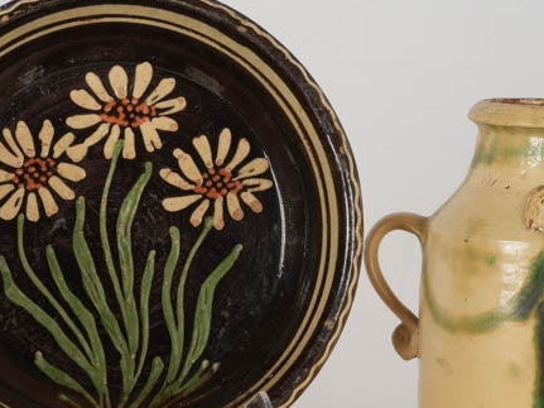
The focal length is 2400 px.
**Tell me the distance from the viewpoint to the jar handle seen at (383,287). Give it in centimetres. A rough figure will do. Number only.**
184

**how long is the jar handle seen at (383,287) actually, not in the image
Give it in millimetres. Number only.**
109

